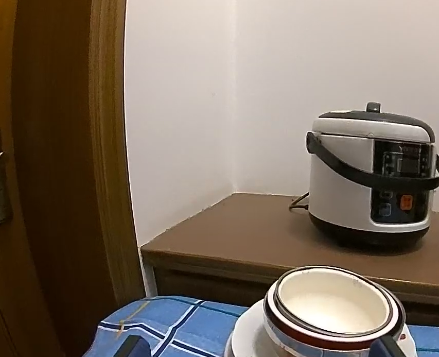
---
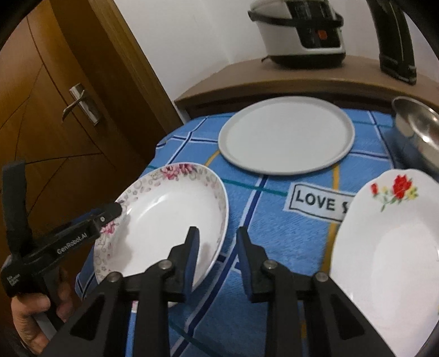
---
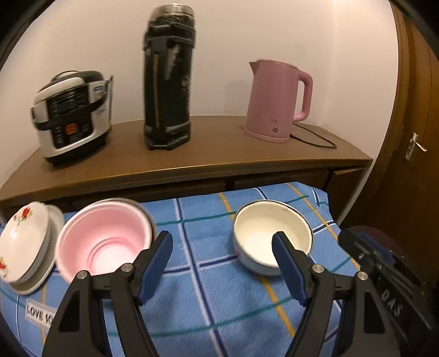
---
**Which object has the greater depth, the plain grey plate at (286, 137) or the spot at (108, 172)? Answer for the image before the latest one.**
The spot at (108, 172)

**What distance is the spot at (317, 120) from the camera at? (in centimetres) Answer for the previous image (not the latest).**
21.6 cm

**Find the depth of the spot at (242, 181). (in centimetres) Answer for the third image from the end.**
82.7 cm

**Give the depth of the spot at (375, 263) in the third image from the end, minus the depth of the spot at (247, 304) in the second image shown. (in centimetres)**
28.2 cm

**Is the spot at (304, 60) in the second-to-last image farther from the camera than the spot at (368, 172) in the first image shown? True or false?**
False

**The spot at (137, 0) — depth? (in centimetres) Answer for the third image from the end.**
42.7 cm

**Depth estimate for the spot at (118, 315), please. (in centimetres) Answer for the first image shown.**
37.6 cm

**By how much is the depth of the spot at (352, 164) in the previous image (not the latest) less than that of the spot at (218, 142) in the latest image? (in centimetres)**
24.2 cm

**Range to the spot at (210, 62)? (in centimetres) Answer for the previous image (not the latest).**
52.3 cm

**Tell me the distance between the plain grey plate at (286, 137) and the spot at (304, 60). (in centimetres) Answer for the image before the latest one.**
22.4 cm

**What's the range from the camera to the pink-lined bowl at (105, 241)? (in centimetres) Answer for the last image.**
17.5 cm

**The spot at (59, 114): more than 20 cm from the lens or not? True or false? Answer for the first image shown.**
True

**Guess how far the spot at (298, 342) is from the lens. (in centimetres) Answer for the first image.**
20.1 cm

